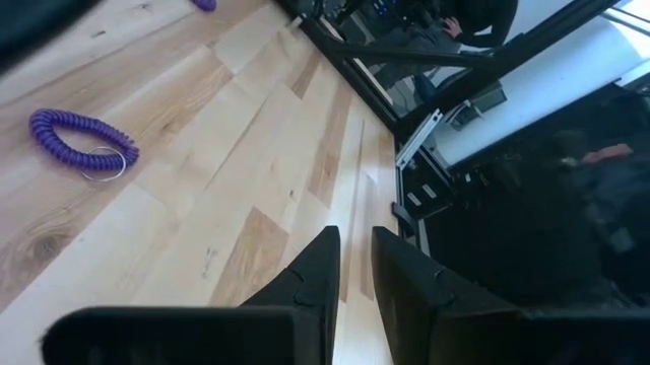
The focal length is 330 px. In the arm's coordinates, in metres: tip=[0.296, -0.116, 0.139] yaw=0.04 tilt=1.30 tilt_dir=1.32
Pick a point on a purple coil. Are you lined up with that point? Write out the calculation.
Purple coil: at (48, 118)
Going straight down, the gripper lands at: (146, 363)
Gap right in the picture ≈ -0.116 m
Gap up in the picture ≈ 0.108 m
Picture right, in the arm's axes = (cos(yaw), sin(yaw)) = (cos(0.04), sin(0.04)) = (0.999, 0.040)
Picture up, in the arm's axes = (-sin(yaw), cos(yaw)) = (-0.040, 0.999)
Move = gap right × picture right + gap up × picture up = -0.116 × (0.999, 0.040) + 0.108 × (-0.040, 0.999) = (-0.120, 0.103) m
Goal = tip + move = (0.296, -0.116) + (-0.120, 0.103) = (0.176, -0.013) m
Length of the move = √((-0.120)² + 0.103²) = 0.158 m
Lined up (within 0.02 m)? 0.158 ≥ 0.02, so no
